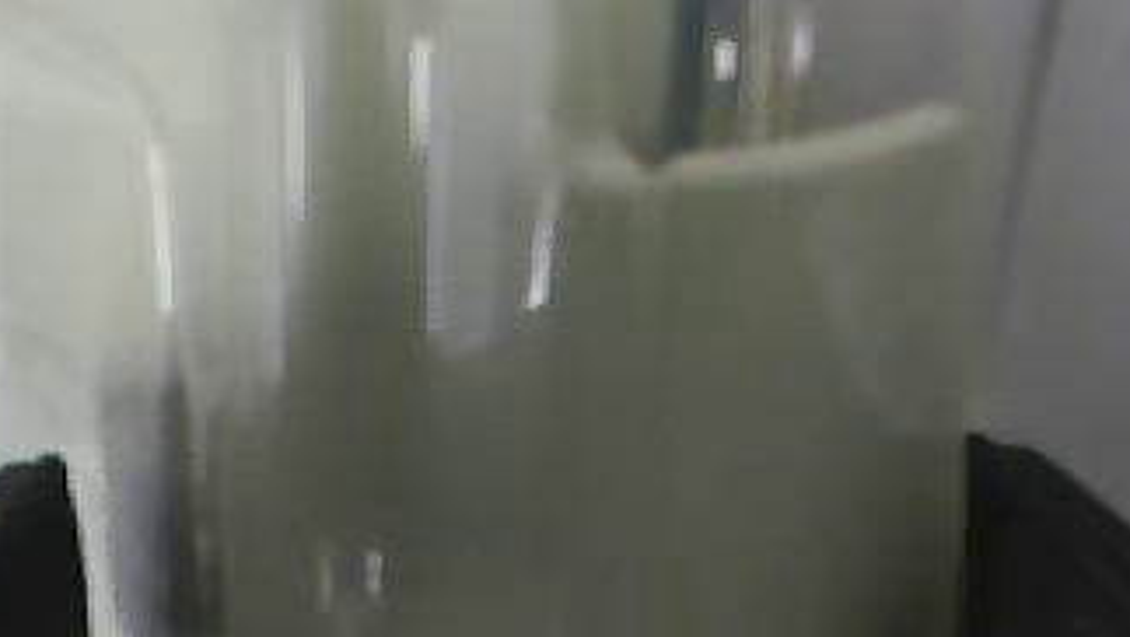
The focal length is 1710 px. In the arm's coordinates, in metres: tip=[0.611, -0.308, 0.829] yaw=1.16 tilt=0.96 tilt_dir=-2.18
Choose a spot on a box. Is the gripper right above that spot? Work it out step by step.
Box: at (446, 316)
Where the gripper would land: (506, 572)
Offset right in the picture ≈ 0.016 m (measured parallel to the ground, though from here the point appears left of the landing spot)
Offset up in the picture ≈ 0.026 m
Picture right, in the arm's axes = (cos(yaw), sin(yaw)) = (cos(1.16), sin(1.16)) = (0.399, 0.917)
Picture up, in the arm's axes = (-sin(yaw), cos(yaw)) = (-0.917, 0.399)
Move = offset right × picture right + offset up × picture up = 0.016 × (0.399, 0.917) + 0.026 × (-0.917, 0.399) = (-0.017, 0.025) m
Goal = tip + move = (0.611, -0.308) + (-0.017, 0.025) = (0.594, -0.283) m
Length of the move = √((-0.017)² + 0.025²) = 0.030 m
Lined up (within 0.02 m)? 0.030 ≥ 0.02, so no
